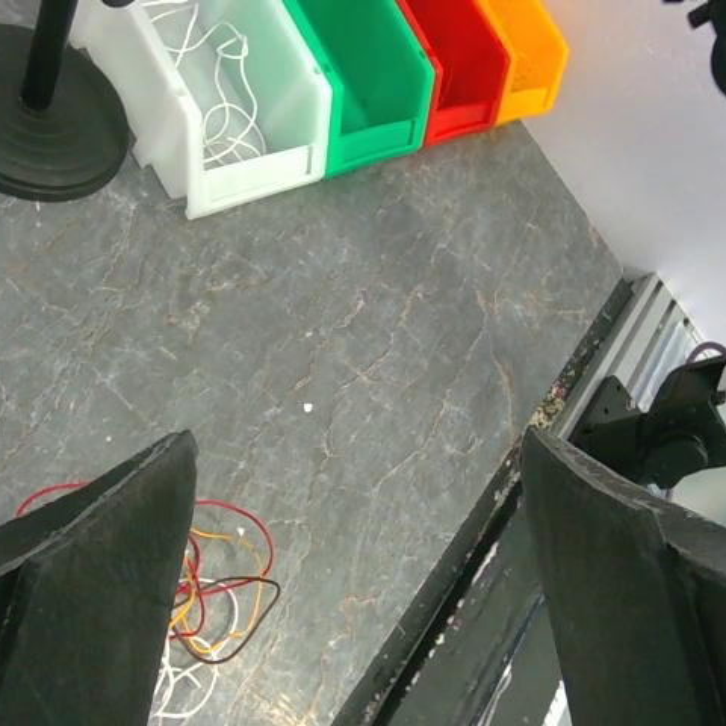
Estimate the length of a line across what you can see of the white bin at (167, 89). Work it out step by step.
Real size ≈ 13.0 cm
Edges: (132, 128), (298, 35)
Size in pixels = √((298 − 132)² + (128 − 35)²) = 190 px
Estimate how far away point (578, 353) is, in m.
0.674
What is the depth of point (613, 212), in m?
0.790
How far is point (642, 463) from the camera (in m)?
0.548
